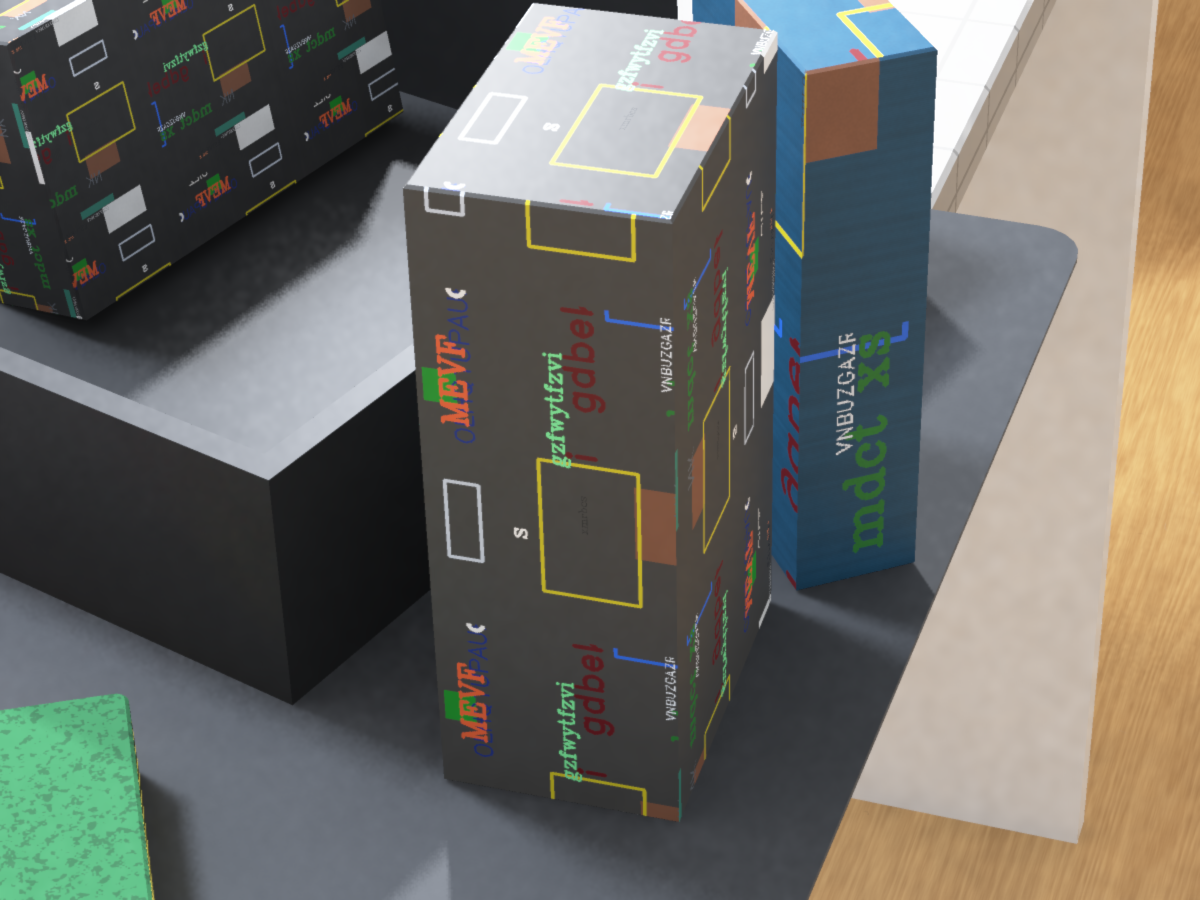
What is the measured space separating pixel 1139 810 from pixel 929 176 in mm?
1035

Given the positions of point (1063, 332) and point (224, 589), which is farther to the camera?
point (1063, 332)

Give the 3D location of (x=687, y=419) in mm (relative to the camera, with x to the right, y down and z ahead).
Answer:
(21, -7, 712)

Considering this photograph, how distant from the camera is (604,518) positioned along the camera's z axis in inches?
28.41

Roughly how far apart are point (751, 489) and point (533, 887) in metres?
0.123

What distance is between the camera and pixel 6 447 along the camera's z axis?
2.734 feet

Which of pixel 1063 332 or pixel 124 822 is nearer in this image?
pixel 124 822

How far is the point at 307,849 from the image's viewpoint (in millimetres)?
766

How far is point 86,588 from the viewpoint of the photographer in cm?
84.4

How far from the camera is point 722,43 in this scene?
739mm

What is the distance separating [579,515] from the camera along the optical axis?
723 mm

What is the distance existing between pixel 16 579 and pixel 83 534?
0.042 metres

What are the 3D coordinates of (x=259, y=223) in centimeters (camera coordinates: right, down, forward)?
(-11.6, -7.7, 102.1)

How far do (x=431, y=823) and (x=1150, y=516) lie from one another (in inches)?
50.71

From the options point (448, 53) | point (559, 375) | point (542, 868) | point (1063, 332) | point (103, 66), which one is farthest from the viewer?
point (1063, 332)

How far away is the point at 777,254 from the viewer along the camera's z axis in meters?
0.804

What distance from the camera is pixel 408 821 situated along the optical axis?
77.4cm

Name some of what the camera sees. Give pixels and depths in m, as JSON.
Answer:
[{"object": "box", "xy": [597, 400], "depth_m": 0.702}]
